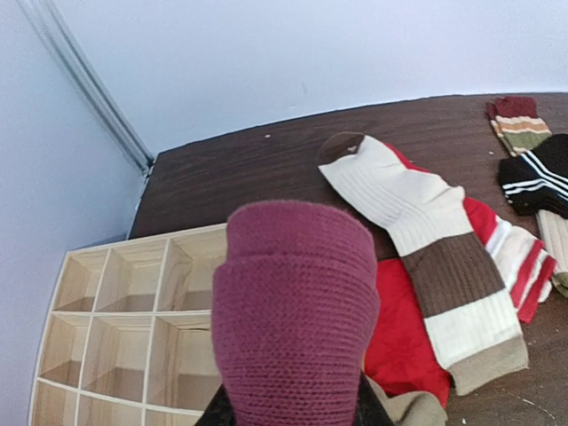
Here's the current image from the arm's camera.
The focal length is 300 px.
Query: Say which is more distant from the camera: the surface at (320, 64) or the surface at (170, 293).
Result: the surface at (320, 64)
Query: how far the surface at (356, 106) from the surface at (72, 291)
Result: ~48.6 cm
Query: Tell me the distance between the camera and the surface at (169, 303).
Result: ~26.2 cm
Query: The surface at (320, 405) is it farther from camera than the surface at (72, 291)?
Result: no
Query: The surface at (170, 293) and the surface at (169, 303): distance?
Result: ~1.1 cm
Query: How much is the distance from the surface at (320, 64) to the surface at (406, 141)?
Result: ~16.1 cm
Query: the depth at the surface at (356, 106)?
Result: ~43.3 cm
